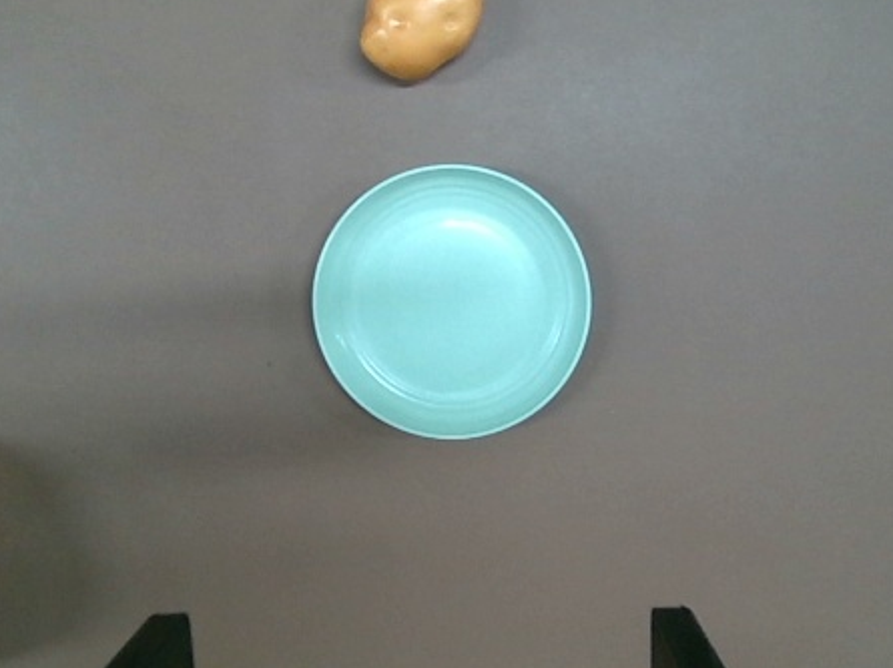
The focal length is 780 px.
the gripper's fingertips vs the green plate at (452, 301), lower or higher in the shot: lower
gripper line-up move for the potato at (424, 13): left by 1.1 inches, up by 8.4 inches
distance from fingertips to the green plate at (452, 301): 16.6 inches
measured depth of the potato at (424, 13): 19.4 inches
